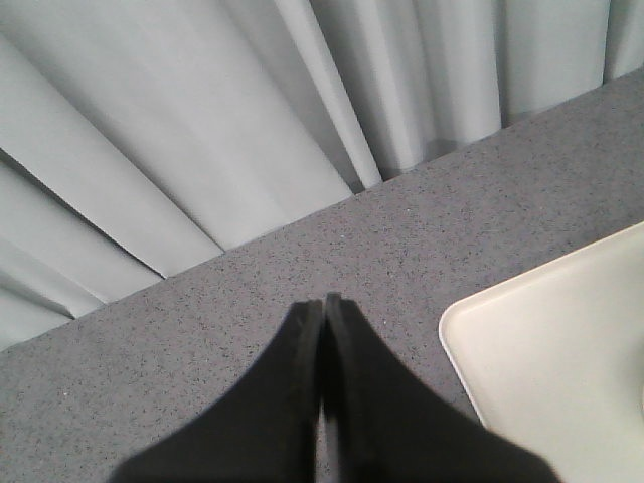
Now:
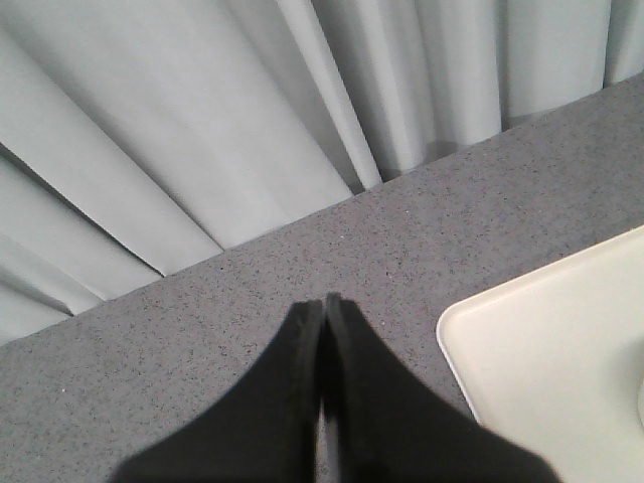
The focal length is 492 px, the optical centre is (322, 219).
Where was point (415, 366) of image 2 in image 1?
[417, 365]
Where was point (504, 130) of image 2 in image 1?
[504, 127]
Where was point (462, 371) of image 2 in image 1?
[465, 370]
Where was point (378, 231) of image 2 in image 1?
[379, 231]
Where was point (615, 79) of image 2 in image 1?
[615, 75]
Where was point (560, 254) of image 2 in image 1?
[562, 250]
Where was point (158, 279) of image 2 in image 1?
[159, 281]
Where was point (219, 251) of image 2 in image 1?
[220, 252]
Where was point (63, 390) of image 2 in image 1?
[66, 394]
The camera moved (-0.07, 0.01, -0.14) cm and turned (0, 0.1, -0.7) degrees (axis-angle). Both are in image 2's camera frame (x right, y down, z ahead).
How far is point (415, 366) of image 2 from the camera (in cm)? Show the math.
Match in image 1: (417, 365)
Lens distortion: small
Without the rotation = (417, 365) rotated by (0, -0.1, 0.7) degrees = (414, 366)
Parallax in x = 414 - 415 = -1 px, too small to triangulate
Estimated depth ≈ 49.5 cm
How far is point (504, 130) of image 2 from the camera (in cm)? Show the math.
Match in image 1: (504, 127)
Lens distortion: small
Without the rotation = (504, 127) rotated by (0, -0.1, 0.7) degrees = (504, 129)
Parallax in y = 129 - 130 = -1 px, too small to triangulate
Estimated depth ≈ 67.1 cm
